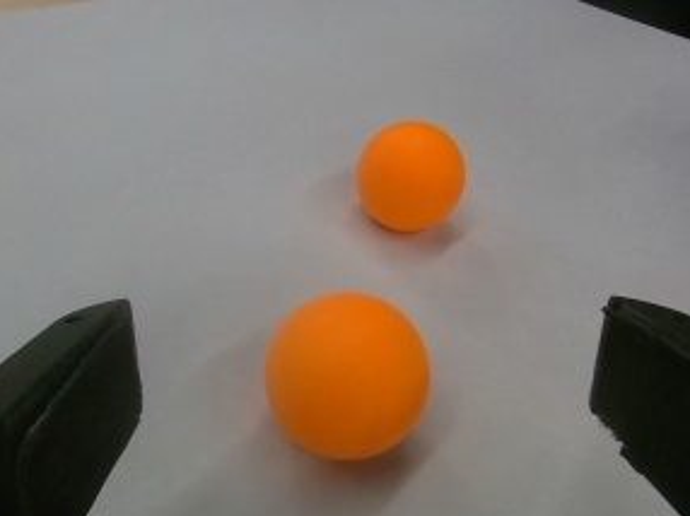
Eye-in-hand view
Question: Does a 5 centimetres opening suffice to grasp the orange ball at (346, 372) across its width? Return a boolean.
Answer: True

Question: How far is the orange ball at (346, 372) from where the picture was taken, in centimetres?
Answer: I'd estimate 11.1 centimetres.

